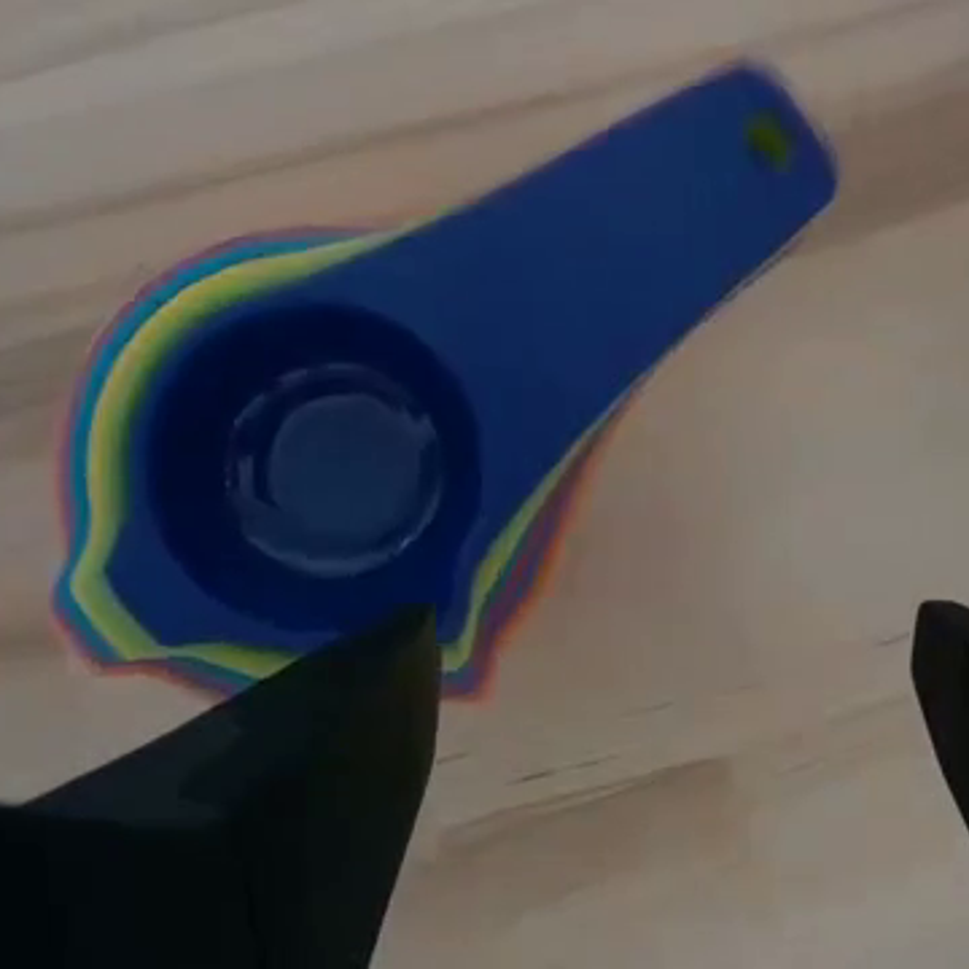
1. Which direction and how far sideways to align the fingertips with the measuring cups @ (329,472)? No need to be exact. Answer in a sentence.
To line the gripper up with the measuring cups @ (329,472), it needs to move 0.06 meters left.
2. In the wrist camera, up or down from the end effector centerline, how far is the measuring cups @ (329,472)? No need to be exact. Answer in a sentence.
The end-effector-frame vertical offset from the gripper line to the measuring cups @ (329,472) comes out to 0.01 meters up.
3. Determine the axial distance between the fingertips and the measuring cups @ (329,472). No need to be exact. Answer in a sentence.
The along-axis distance from the fingertips to the measuring cups @ (329,472) works out to 0.04 meters.
